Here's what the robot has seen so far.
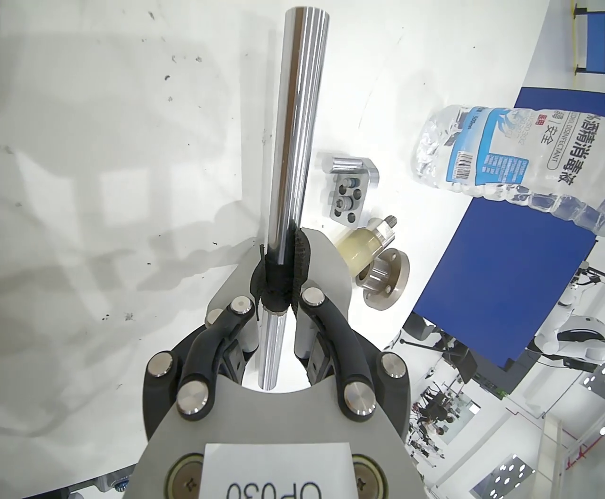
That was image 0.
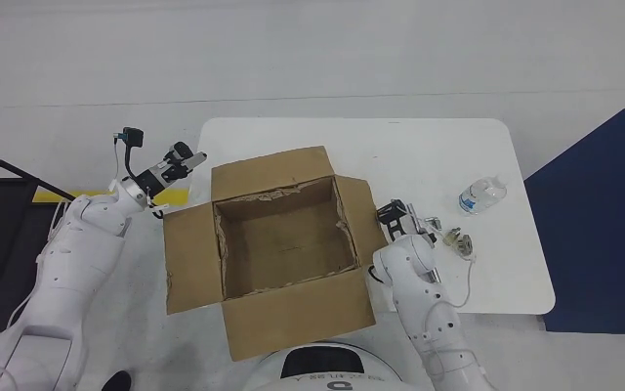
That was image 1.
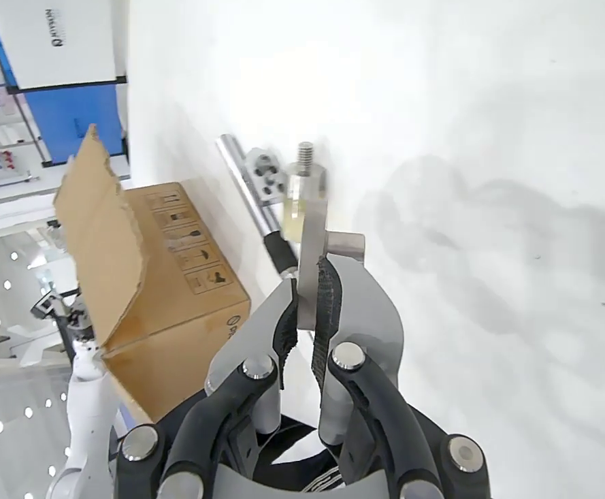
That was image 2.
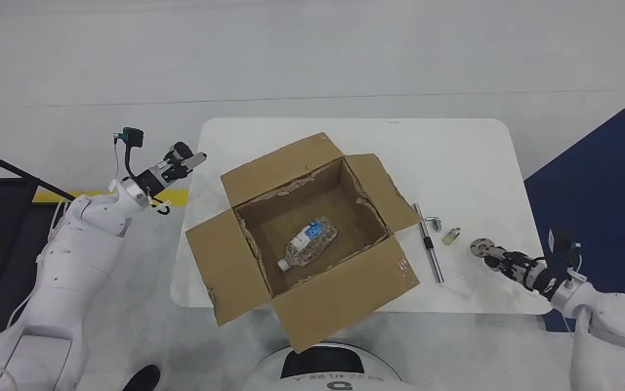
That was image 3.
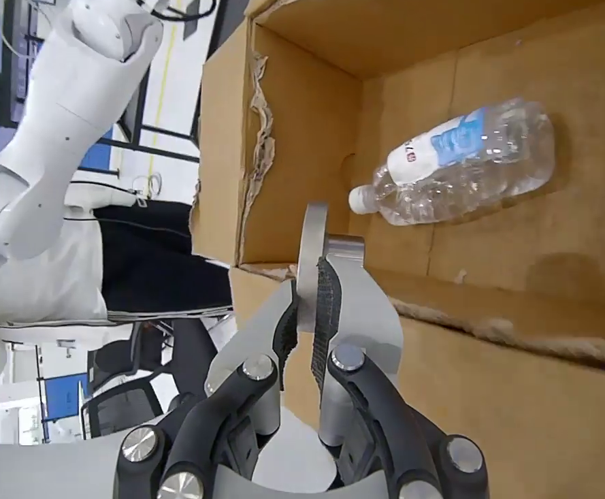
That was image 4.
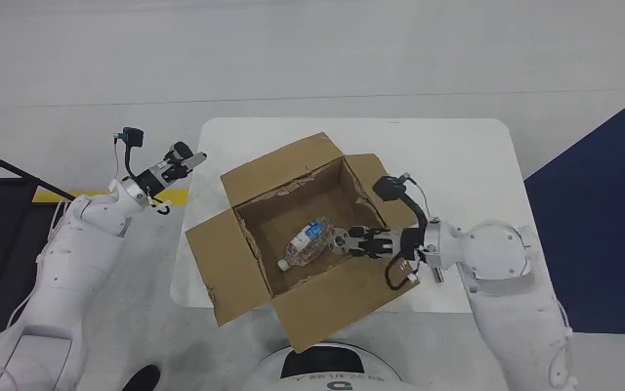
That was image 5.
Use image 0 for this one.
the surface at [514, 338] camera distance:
0.459 meters
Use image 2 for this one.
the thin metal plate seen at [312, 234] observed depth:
0.131 meters
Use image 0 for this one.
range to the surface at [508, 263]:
0.464 meters
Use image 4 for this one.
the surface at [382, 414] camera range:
0.069 meters
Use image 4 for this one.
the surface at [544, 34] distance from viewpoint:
0.263 meters
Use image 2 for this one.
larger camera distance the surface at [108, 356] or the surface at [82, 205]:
The surface at [82, 205]
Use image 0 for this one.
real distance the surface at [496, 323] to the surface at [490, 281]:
0.098 meters
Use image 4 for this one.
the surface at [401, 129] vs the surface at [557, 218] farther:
The surface at [401, 129]
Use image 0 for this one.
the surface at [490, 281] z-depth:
0.493 meters
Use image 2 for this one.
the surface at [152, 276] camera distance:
0.374 meters
